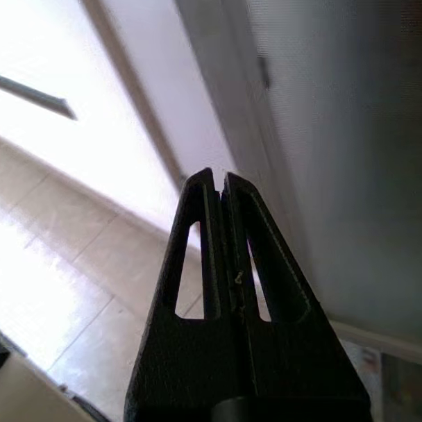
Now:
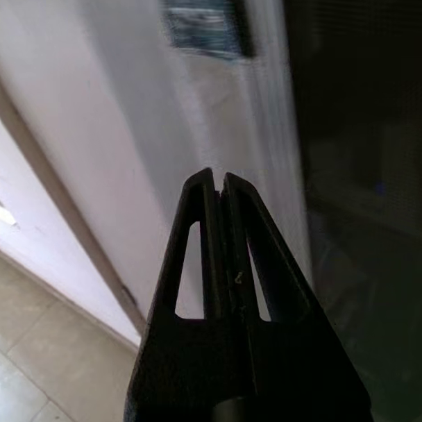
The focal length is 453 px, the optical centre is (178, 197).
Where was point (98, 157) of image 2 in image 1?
[166, 20]
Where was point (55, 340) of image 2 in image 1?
[116, 249]
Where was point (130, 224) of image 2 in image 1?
[192, 93]
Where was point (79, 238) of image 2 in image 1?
[143, 124]
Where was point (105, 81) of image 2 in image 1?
out of view
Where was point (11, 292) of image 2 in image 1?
[75, 211]
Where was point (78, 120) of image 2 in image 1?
out of view
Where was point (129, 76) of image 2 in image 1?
out of view
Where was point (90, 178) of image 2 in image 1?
[157, 49]
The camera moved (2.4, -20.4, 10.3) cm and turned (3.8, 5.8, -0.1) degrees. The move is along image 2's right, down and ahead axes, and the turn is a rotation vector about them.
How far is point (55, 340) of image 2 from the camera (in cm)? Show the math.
Match in image 1: (116, 249)
Lens distortion: small
Without the rotation = (116, 249) rotated by (-3.8, -5.8, 0.1) degrees = (67, 281)
Disparity in y = 281 - 340 = -59 px
Pixels from centre = 281 - 197 = 84 px
Depth = (focal length * move down - pixels from centre * move ahead) / disparity = (453 * (-20.4) - 84 * 10.3) / (-59) = (-9241.2 - 865.2) / (-59) = -10106.4 / (-59) = 171.3 cm
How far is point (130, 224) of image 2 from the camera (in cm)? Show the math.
Match in image 1: (192, 93)
Lens distortion: small
Without the rotation = (192, 93) rotated by (-3.8, -5.8, 0.1) degrees = (146, 124)
Disparity in y = 124 - 224 = -100 px
Pixels from centre = 124 - 197 = -73 px
Depth = (focal length * move down - pixels from centre * move ahead) / disparity = (453 * (-20.4) - (-73) * 10.3) / (-100) = (-9241.2 - (-751.9)) / (-100) = -8489.3 / (-100) = 84.9 cm
